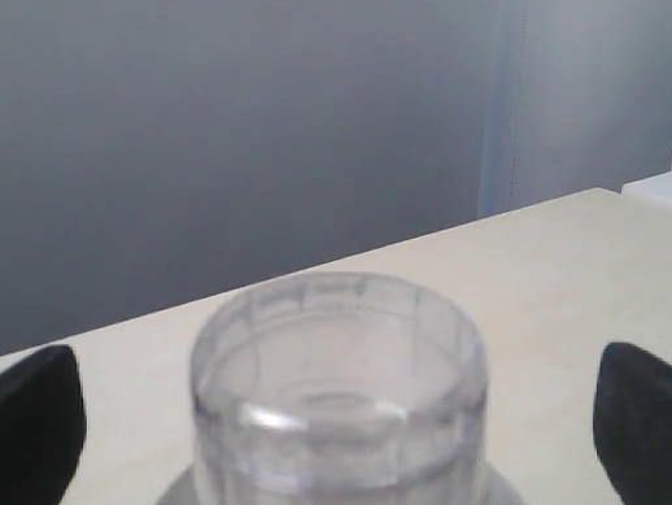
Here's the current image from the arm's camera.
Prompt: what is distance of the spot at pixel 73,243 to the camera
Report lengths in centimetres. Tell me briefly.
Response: In this image, the depth of the spot at pixel 73,243 is roughly 81 centimetres.

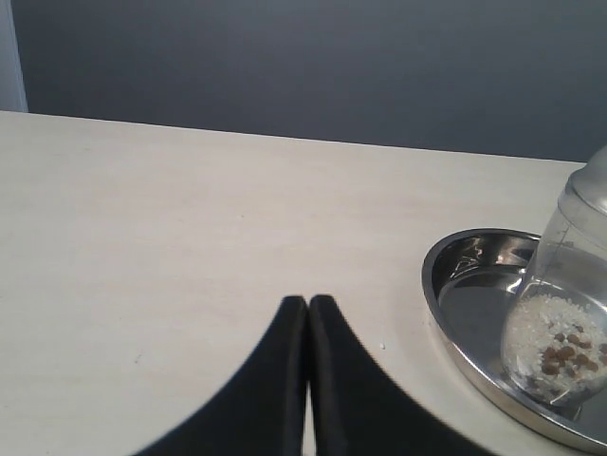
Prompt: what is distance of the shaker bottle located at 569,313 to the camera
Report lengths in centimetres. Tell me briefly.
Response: In this image, the depth of the shaker bottle located at 569,313 is roughly 32 centimetres.

